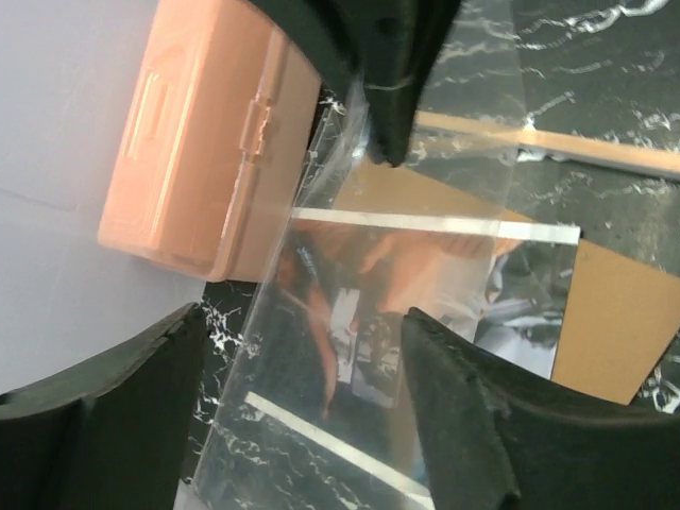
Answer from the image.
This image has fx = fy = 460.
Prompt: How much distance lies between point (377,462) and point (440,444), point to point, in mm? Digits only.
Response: 443

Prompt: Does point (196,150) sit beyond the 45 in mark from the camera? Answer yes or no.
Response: no

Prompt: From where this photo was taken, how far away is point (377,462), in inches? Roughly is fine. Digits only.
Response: 20

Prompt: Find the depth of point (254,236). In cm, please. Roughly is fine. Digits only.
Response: 64

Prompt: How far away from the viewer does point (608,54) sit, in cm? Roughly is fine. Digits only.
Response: 45

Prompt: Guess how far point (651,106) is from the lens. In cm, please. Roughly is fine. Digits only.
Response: 42

